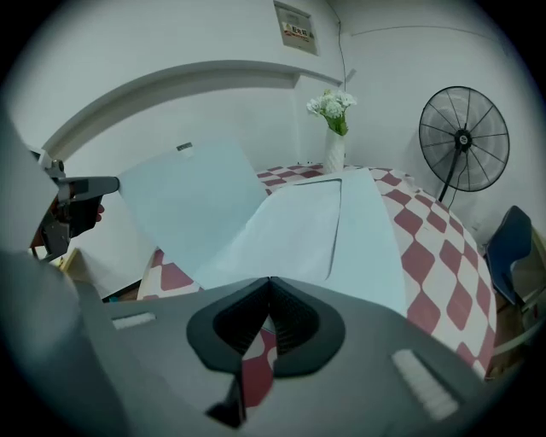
Operator: How far away from the viewer does the spot at pixel (x=165, y=143) sit, in cm?
Robot: 64.4 centimetres.
Operator: What's the depth of the spot at pixel (x=291, y=107) in this frame, in cm?
Robot: 98.3 centimetres.
Operator: What's the straight distance from the spot at pixel (x=165, y=143) over to the spot at pixel (x=308, y=133), in cm?
Robot: 119.0 centimetres.
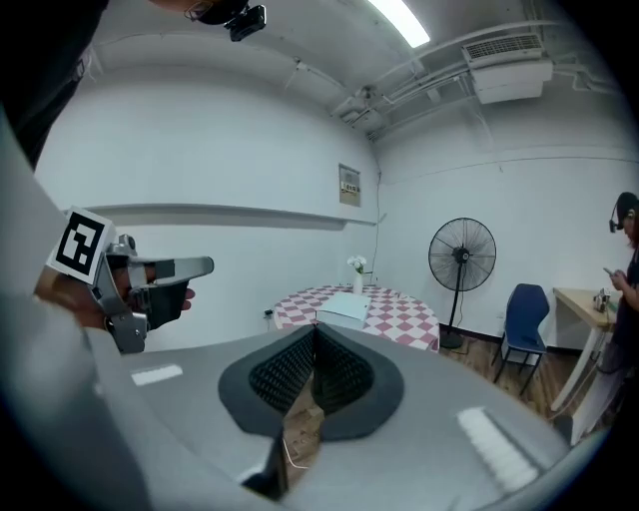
Operator: How far away from the viewer does the white slab at pixel (x=344, y=308) sit, in cm?
Robot: 75.0 centimetres.
Operator: What's the depth of the spot at pixel (x=414, y=184) in this frame, in cm?
Robot: 177.7 centimetres.
Operator: What's the straight distance from the spot at pixel (x=378, y=222) over to the spot at pixel (x=215, y=166), in cm?
Robot: 223.8 centimetres.
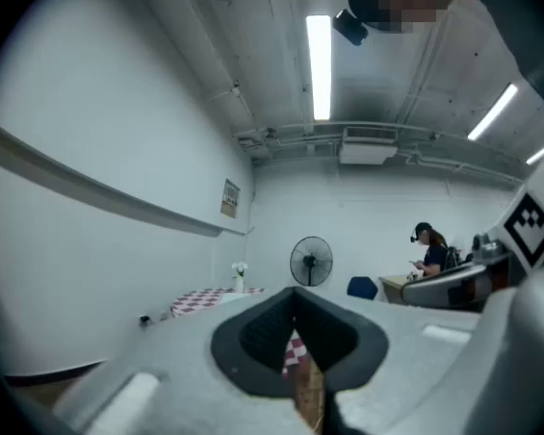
Operator: How far away from the viewer does the spot at pixel (x=280, y=144) sit, in cm?
Robot: 240.4 centimetres.
Operator: What's the depth of the spot at pixel (x=383, y=250) in this frame, in cm?
Robot: 200.3 centimetres.
Operator: What's the straight distance from the spot at pixel (x=317, y=173) over to the spot at pixel (x=280, y=144), in cm?
Robot: 88.0 centimetres.
